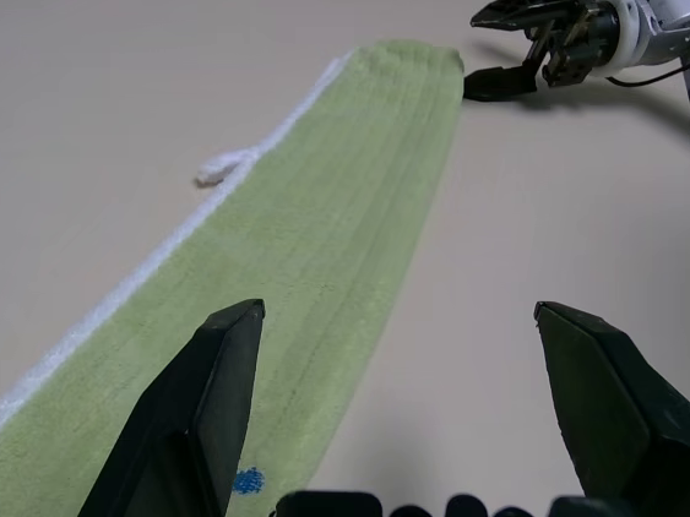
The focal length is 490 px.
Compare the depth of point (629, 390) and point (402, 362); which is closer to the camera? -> Point (629, 390).
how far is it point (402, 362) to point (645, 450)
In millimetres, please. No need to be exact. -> 154 millimetres.
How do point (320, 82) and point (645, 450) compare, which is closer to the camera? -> Point (645, 450).
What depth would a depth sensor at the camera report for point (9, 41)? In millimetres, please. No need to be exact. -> 392 millimetres.
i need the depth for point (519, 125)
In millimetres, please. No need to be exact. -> 395 millimetres.
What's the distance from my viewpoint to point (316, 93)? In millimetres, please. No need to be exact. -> 370 millimetres.
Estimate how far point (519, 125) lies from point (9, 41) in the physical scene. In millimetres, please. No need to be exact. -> 417 millimetres.
